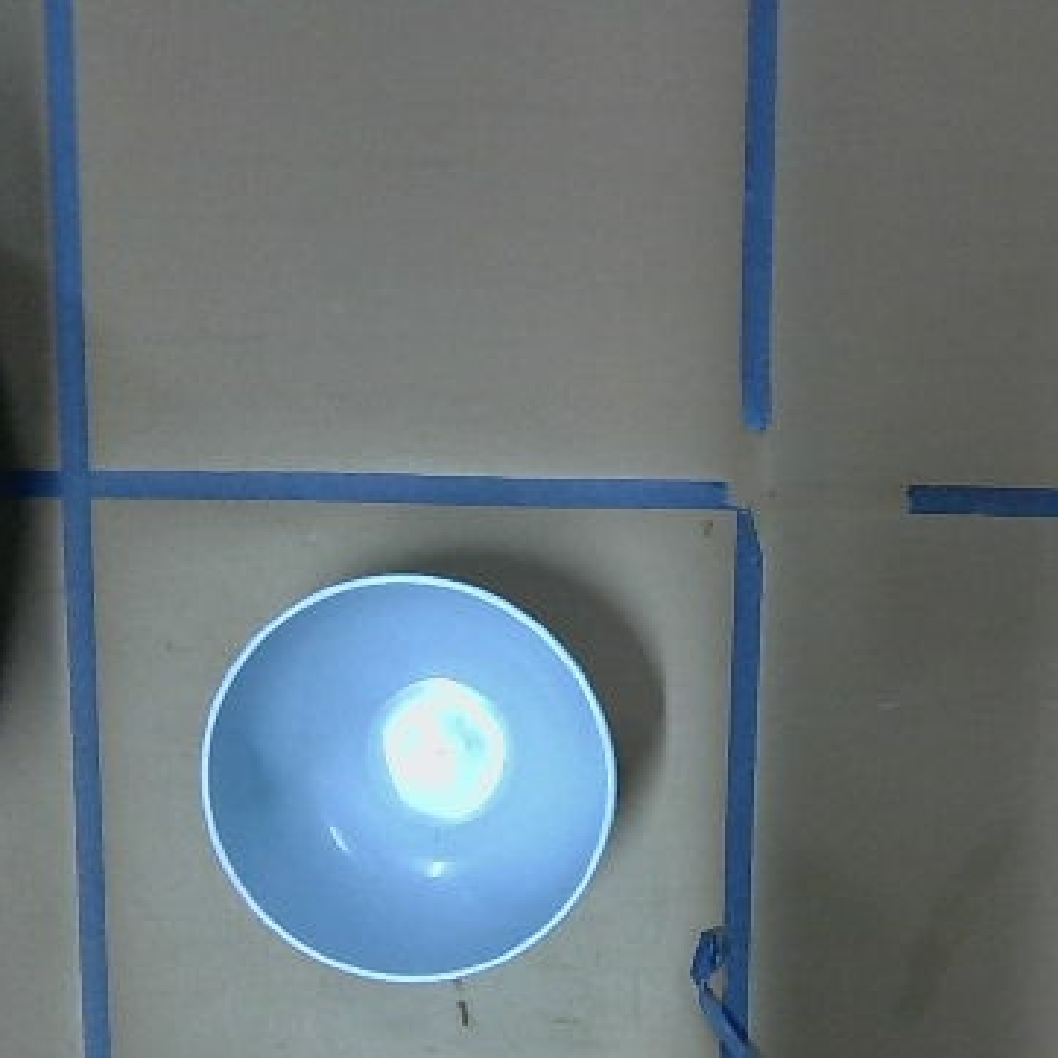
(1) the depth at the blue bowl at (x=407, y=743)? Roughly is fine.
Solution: 49 cm
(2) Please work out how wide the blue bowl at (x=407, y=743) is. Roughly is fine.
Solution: 14 cm
